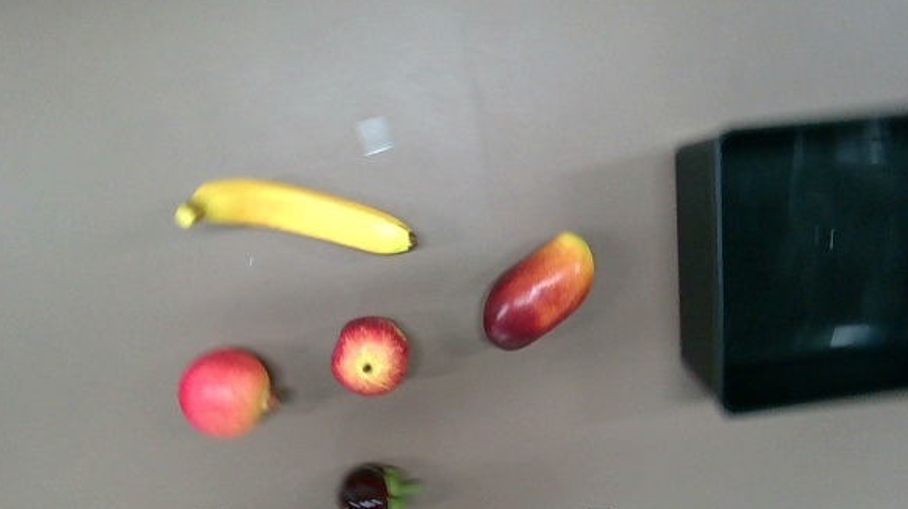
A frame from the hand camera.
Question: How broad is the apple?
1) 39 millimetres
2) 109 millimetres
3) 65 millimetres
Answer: 3)

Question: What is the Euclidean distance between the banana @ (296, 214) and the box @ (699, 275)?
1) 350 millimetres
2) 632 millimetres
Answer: 1)

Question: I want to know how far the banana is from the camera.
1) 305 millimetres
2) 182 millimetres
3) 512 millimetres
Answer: 3)

